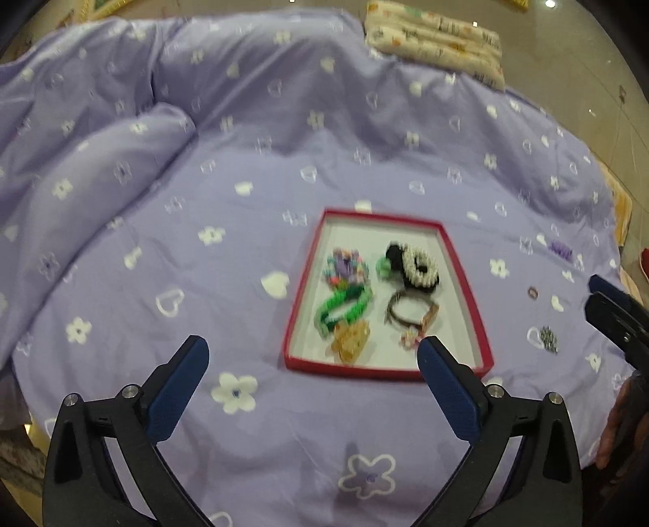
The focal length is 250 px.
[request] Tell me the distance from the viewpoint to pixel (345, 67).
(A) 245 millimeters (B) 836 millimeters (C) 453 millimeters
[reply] C
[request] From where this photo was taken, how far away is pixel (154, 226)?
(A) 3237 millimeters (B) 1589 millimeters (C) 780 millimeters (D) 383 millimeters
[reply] D
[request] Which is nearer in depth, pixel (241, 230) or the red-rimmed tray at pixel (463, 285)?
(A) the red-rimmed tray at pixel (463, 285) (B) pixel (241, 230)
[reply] A
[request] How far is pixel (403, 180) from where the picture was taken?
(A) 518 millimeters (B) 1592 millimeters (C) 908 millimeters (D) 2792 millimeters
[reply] A
